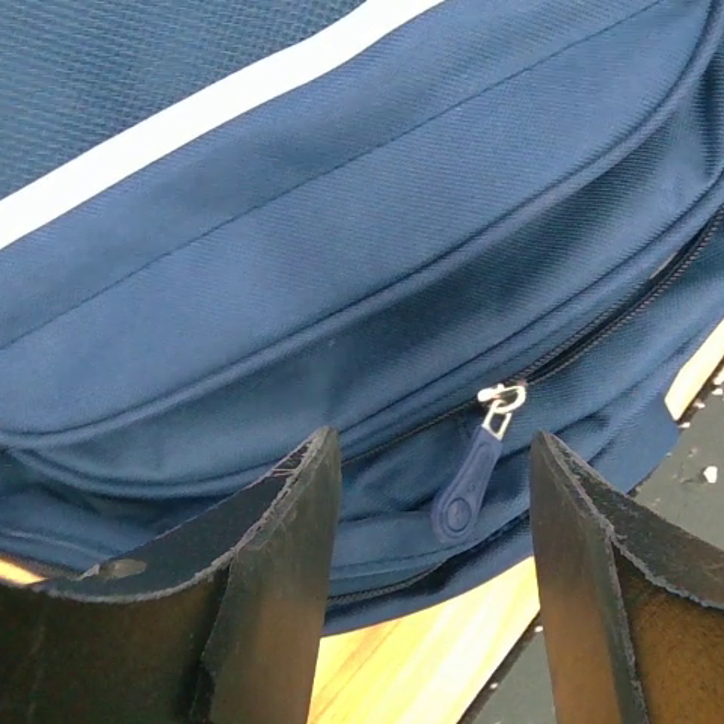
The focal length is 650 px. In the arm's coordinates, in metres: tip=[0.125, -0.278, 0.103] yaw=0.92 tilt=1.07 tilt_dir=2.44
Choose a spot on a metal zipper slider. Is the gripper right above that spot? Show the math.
Metal zipper slider: pixel (457, 504)
Going straight down, the gripper lands at: (420, 452)
Gap right in the picture ≈ 0.009 m
Gap up in the picture ≈ -0.013 m
Picture right, in the arm's axes = (cos(yaw), sin(yaw)) = (cos(0.92), sin(0.92)) = (0.606, 0.796)
Picture up, in the arm's axes = (-sin(yaw), cos(yaw)) = (-0.796, 0.606)
Move = gap right × picture right + gap up × picture up = 0.009 × (0.606, 0.796) + (-0.013) × (-0.796, 0.606) = (0.016, -0.001) m
Goal = tip + move = (0.125, -0.278) + (0.016, -0.001) = (0.141, -0.279) m
Length of the move = √(0.016² + (-0.001)²) = 0.016 m
Lined up (within 0.02 m)? 0.016 < 0.02, so yes
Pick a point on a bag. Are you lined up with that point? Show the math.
Bag: pixel (195, 230)
Going straight down, the gripper lands at: (420, 452)
Gap right in the picture ≈ -0.057 m
Gap up in the picture ≈ 0.050 m
Picture right, in the arm's axes = (cos(yaw), sin(yaw)) = (cos(0.92), sin(0.92)) = (0.606, 0.796)
Picture up, in the arm's axes = (-sin(yaw), cos(yaw)) = (-0.796, 0.606)
Move = gap right × picture right + gap up × picture up = -0.057 × (0.606, 0.796) + 0.050 × (-0.796, 0.606) = (-0.074, -0.015) m
Goal = tip + move = (0.125, -0.278) + (-0.074, -0.015) = (0.051, -0.293) m
Length of the move = √((-0.074)² + (-0.015)²) = 0.076 m
Lined up (within 0.02 m)? 0.076 ≥ 0.02, so no
